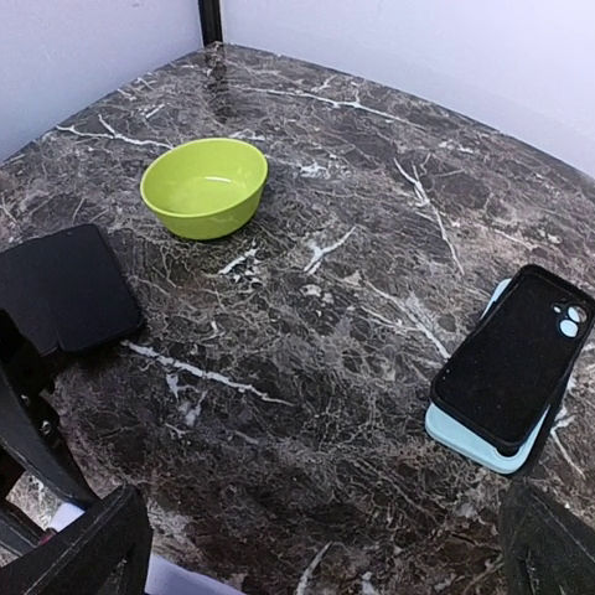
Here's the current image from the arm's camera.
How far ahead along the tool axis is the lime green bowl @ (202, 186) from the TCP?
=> 13.4 in ahead.
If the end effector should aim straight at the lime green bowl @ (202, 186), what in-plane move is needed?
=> Roughly 4.7 in left and 0.6 in up.
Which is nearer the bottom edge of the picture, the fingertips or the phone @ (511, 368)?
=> The fingertips are nearer the bottom of the picture than the phone @ (511, 368).
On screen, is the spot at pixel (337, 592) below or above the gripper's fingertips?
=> In the photo, the spot at pixel (337, 592) is below the gripper's fingertips.
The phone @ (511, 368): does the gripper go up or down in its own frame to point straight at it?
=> Go down.
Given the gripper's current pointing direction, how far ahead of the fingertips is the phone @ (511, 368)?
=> The phone @ (511, 368) is 6.4 in ahead.
